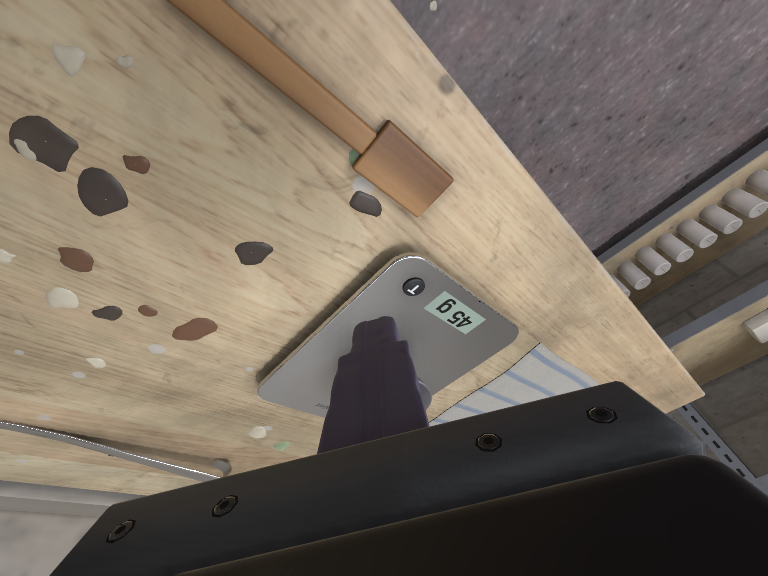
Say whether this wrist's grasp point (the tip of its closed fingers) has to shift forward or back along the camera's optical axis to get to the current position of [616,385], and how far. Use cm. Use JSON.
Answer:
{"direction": "back", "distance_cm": 11.5}

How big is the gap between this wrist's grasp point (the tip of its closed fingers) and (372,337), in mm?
28

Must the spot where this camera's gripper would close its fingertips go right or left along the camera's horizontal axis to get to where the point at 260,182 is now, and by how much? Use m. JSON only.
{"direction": "left", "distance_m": 0.075}

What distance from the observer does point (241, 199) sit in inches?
8.85

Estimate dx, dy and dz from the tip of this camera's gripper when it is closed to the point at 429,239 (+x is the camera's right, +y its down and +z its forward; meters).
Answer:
(0.038, -0.065, 0.085)

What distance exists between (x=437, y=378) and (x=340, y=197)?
223 millimetres

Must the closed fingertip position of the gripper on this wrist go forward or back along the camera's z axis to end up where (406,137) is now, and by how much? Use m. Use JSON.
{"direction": "forward", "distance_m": 0.025}

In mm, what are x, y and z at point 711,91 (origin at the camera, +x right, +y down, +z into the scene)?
(1072, -643, 1139)

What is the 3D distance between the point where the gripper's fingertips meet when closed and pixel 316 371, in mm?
164

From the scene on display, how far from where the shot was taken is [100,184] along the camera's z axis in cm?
20.5

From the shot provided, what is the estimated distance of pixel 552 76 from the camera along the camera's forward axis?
1.033 meters

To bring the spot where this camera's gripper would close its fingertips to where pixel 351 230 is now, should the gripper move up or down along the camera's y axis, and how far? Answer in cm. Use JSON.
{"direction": "up", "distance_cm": 6.9}

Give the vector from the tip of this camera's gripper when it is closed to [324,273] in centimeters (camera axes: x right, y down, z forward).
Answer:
(-4.4, -3.9, 9.1)

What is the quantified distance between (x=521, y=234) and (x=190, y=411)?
0.372m

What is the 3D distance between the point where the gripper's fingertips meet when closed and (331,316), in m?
0.111

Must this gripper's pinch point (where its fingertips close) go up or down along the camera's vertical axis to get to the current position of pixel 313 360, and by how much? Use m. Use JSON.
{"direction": "down", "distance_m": 0.039}

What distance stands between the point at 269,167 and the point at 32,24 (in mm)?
114

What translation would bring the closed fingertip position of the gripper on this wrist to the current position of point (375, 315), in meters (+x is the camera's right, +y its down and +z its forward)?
(-0.004, -0.004, 0.106)

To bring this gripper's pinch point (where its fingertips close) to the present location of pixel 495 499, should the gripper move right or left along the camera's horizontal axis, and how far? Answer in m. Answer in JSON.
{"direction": "right", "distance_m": 0.019}

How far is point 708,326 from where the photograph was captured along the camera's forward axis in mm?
1111
